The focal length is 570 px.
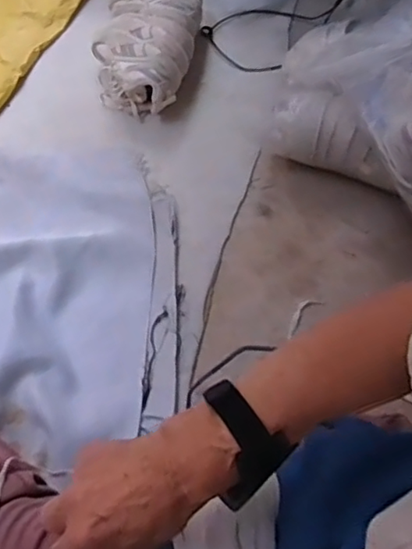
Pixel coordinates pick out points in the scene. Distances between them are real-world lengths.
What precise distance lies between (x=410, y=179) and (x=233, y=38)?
59.8 cm

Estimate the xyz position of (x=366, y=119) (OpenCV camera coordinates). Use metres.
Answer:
(0.255, -0.255, 0.938)

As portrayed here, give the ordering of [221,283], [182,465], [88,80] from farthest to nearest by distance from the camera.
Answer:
[88,80] → [221,283] → [182,465]

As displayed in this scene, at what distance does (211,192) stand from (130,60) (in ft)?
0.978

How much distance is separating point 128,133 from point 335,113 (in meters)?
0.394

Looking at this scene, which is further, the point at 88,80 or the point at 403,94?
the point at 88,80

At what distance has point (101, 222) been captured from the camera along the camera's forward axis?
1.028 meters

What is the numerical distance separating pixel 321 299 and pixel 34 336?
0.466 meters

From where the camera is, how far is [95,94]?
1129 millimetres

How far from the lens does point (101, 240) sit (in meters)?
0.991

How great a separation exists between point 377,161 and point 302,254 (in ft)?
0.652

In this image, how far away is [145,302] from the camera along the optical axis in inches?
37.84

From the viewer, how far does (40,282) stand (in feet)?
3.074

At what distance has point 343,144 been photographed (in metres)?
1.010

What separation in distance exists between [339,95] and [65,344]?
2.027 feet

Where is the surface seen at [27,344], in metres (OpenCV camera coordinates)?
(-0.278, 0.104, 0.892)

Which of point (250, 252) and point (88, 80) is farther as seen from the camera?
point (88, 80)

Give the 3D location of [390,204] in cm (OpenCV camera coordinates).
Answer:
(32.0, -13.3, 107.0)

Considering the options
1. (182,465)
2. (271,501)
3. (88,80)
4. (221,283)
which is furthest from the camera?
(88,80)

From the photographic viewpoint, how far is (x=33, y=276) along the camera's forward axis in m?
0.942

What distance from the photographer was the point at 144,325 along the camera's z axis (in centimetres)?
94.8

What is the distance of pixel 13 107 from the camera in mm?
1100

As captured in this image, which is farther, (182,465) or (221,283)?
(221,283)
